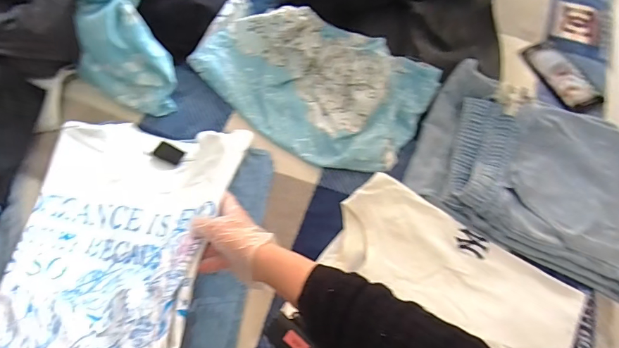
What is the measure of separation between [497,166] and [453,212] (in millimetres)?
95

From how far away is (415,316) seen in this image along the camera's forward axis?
13.10 inches

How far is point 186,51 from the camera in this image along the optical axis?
696 mm

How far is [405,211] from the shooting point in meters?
0.583

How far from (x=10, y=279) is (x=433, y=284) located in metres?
0.548

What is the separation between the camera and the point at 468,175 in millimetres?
608

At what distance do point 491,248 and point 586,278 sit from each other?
0.142 metres

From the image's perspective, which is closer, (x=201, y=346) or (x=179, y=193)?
(x=201, y=346)

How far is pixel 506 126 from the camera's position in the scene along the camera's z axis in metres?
0.647

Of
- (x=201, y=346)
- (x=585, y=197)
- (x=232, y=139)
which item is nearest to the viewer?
(x=201, y=346)

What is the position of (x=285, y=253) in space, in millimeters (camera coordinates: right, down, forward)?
(-25, 83, 412)

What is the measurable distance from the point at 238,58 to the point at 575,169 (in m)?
0.574

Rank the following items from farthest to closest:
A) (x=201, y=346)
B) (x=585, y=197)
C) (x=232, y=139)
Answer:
(x=585, y=197) → (x=232, y=139) → (x=201, y=346)

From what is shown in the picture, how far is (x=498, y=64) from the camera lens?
0.716 metres

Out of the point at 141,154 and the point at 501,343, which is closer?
the point at 501,343

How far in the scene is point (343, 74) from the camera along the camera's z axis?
656 millimetres

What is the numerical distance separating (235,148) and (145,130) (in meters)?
0.189

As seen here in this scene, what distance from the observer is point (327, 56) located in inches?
26.29

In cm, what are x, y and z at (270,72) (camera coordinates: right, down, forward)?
(-6.8, -17.4, 70.4)

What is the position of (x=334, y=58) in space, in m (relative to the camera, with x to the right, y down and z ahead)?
(0.038, -0.183, 0.662)

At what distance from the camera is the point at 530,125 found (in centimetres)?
65.0

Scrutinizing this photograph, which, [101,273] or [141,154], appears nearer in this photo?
[101,273]

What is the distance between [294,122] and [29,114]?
0.415m
